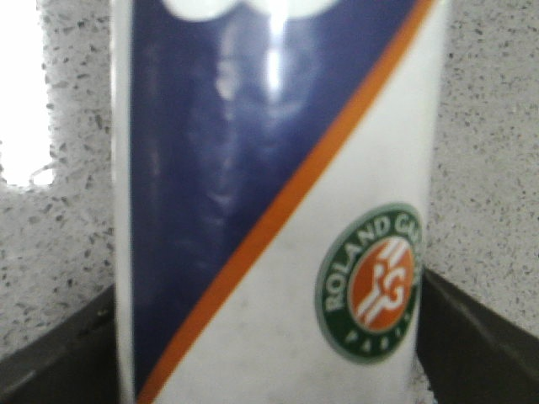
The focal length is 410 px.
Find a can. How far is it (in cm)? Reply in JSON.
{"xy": [274, 121], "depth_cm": 6.3}
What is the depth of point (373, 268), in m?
0.074
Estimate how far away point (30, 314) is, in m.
0.126
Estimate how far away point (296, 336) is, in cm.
7.1
